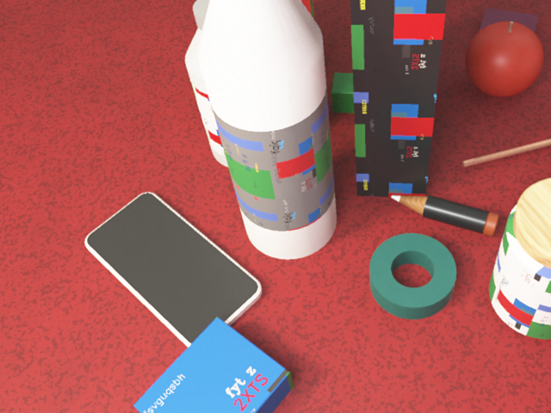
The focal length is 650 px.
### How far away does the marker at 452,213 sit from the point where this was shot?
Around 509 millimetres.

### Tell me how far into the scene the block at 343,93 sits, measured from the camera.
Around 589 millimetres.

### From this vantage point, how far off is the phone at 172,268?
Around 521 millimetres.

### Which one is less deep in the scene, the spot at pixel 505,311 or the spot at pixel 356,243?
The spot at pixel 505,311.

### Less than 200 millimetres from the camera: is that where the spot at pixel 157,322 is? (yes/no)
No.

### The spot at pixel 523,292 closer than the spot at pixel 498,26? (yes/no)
Yes.

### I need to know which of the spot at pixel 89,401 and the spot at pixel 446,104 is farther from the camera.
The spot at pixel 446,104.

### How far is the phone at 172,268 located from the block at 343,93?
Around 218 millimetres.

